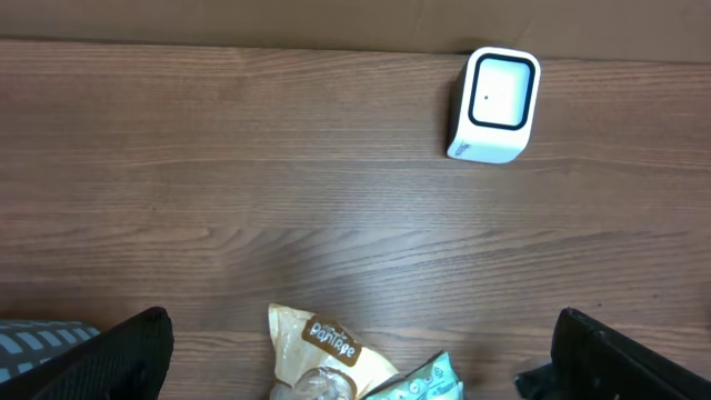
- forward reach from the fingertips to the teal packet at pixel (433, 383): 0.20 metres
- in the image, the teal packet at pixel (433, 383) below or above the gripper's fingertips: below
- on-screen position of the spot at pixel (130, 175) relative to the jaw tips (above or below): above
